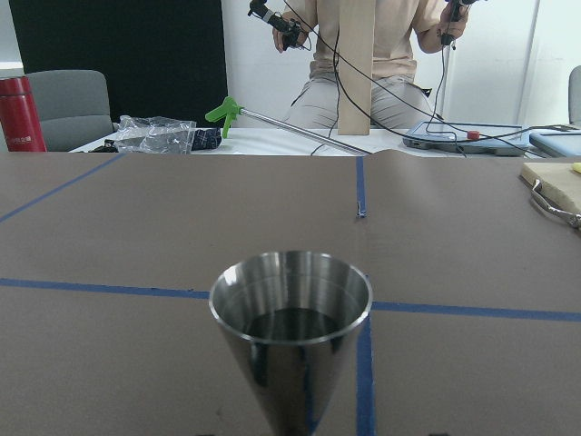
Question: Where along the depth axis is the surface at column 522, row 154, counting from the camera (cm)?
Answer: About 100.9 cm from the camera.

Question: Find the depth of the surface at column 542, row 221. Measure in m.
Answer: 0.436 m.

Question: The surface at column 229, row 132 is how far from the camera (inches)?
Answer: It's 52.8 in away.

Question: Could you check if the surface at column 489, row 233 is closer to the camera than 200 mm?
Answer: No.

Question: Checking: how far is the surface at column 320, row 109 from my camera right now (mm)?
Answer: About 1527 mm.

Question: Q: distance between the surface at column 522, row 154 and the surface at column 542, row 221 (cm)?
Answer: That's roughly 66.3 cm.

